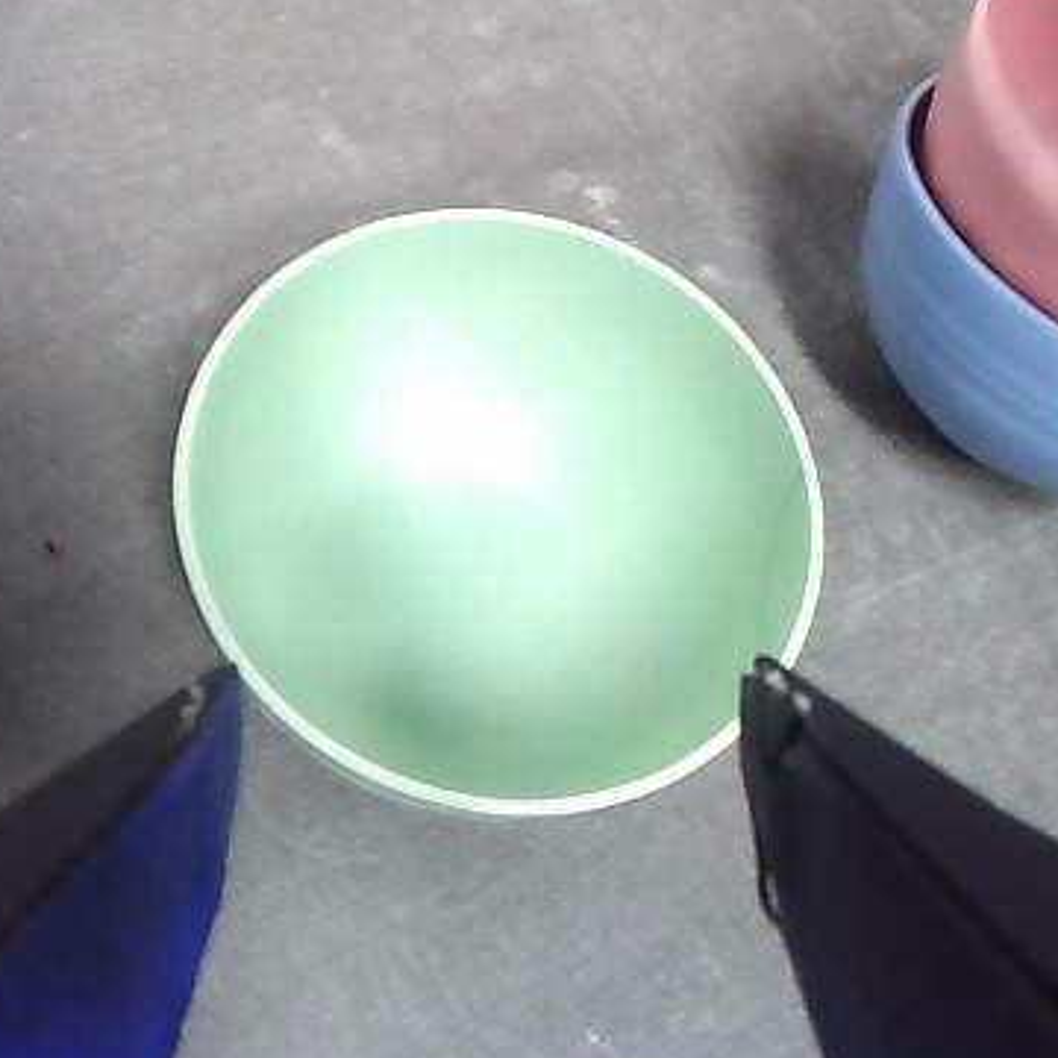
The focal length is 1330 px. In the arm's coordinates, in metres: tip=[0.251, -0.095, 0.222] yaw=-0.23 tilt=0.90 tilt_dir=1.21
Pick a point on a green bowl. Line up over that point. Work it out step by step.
Green bowl: at (495, 492)
Where the gripper would land: (356, 1009)
Gap right in the image: about 0.033 m
Gap up in the image: about 0.133 m
Image right, in the arm's axes = (cos(yaw), sin(yaw)) = (cos(-0.23), sin(-0.23)) = (0.974, -0.228)
Image up, in the arm's axes = (-sin(yaw), cos(yaw)) = (0.228, 0.974)
Move = gap right * image right + gap up * image up = 0.033 * (0.974, -0.228) + 0.133 * (0.228, 0.974) = (0.062, 0.122) m
Target = tip + move = (0.251, -0.095) + (0.062, 0.122) = (0.313, 0.027) m
Length of the move = sqrt(0.062^2 + 0.122^2) = 0.137 m
Lined up before the move (within 0.02 m)? 0.137 >= 0.02, so no
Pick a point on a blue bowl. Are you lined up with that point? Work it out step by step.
Blue bowl: at (1024, 392)
Where the gripper would land: (356, 1009)
Gap right in the image: about 0.153 m
Gap up in the image: about 0.131 m
Image right, in the arm's axes = (cos(yaw), sin(yaw)) = (cos(-0.23), sin(-0.23)) = (0.974, -0.228)
Image up, in the arm's axes = (-sin(yaw), cos(yaw)) = (0.228, 0.974)
Move = gap right * image right + gap up * image up = 0.153 * (0.974, -0.228) + 0.131 * (0.228, 0.974) = (0.179, 0.093) m
Target = tip + move = (0.251, -0.095) + (0.179, 0.093) = (0.430, -0.002) m
Length of the move = sqrt(0.179^2 + 0.093^2) = 0.202 m
Lined up (within 0.02 m)? 0.202 >= 0.02, so no
